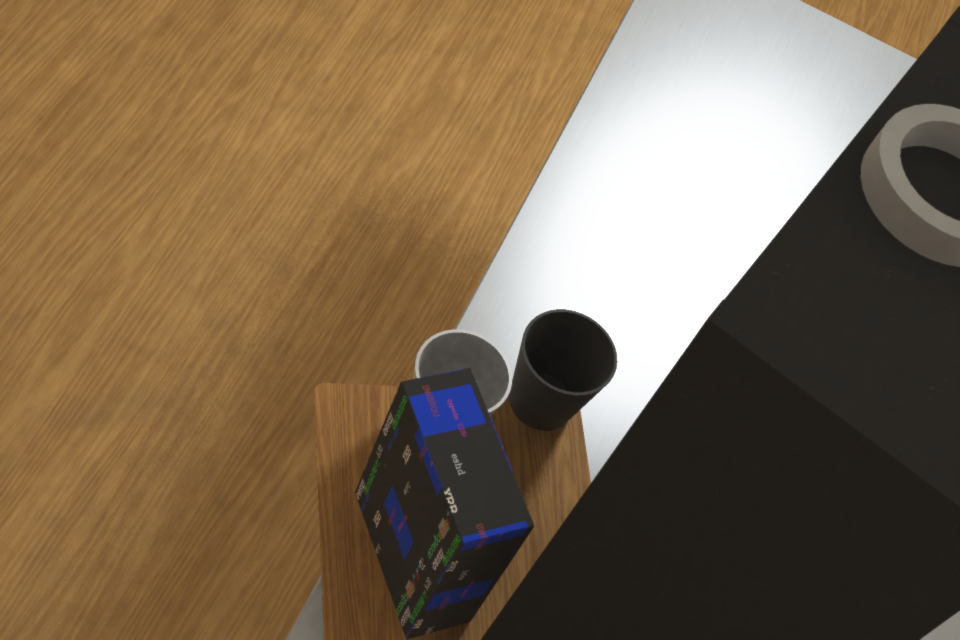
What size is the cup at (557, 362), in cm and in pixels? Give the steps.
True span ≈ 11.3 cm
Opposite edges: (511, 406), (599, 324)
Apparent span = √((599 − 511)² + (406 − 324)²) = 120 px
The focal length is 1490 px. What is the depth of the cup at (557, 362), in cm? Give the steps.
Depth = focal length × true span ÷ apparent span = 1490 × 11.3 ÷ 120 = 140.3 cm
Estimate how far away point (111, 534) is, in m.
2.008
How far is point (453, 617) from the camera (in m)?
1.269
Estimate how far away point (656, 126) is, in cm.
167.7
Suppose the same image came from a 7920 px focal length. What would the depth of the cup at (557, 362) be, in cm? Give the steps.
Depth = focal length × true span ÷ apparent span = 7920 × 11.3 ÷ 120 = 745.8 cm
